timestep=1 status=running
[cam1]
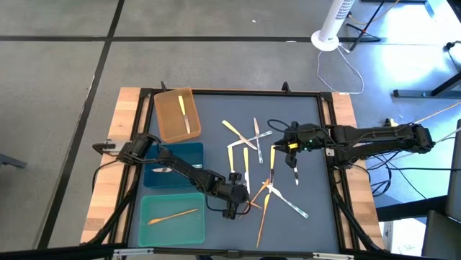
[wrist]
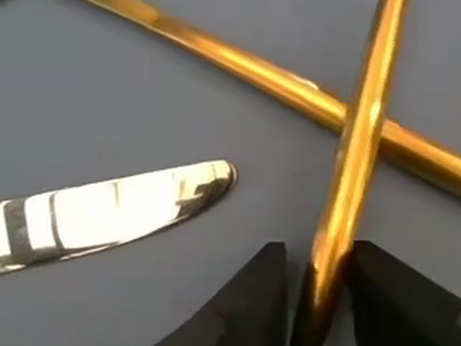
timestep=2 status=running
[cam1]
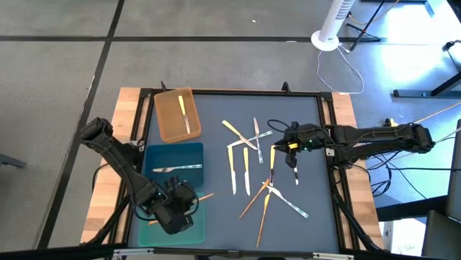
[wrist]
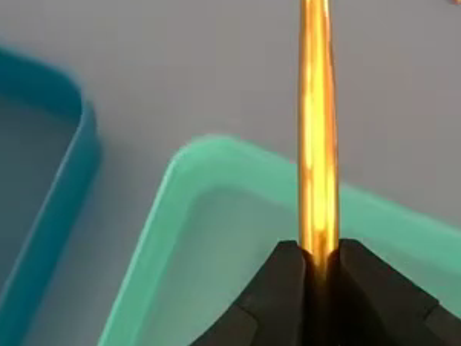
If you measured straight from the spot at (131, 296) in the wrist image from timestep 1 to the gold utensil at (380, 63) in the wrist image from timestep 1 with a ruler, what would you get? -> About 7.4 cm.
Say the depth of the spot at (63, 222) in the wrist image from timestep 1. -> About 11.4 cm.
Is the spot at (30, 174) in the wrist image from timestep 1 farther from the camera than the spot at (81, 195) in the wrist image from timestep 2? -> No.
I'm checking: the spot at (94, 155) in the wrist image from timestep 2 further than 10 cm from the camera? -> Yes.
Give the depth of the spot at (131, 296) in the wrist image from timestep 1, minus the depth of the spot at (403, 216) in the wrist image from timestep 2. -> -9.2 cm.
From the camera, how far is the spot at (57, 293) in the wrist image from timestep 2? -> About 24.6 cm.
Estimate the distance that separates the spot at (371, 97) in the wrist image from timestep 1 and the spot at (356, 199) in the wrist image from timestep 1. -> About 2.2 cm.
